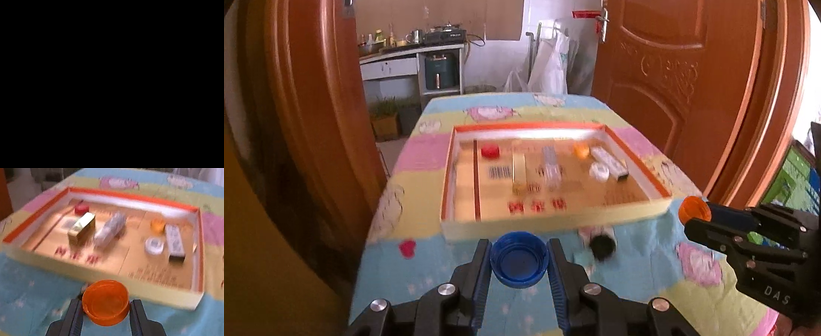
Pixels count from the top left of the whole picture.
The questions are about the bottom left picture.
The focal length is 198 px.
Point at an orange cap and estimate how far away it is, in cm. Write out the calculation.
Position in the image: (105, 301)
Endpoints: (105, 279), (105, 326)
Apparent size = 326 - 279 = 47 px
Real size ≈ 3.1 cm
Depth = focal length · real size / apparent size = 198 · 3.1 / 47 = 13.1 cm
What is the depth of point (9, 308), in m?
0.227
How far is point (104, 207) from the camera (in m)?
0.414
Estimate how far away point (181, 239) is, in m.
0.308
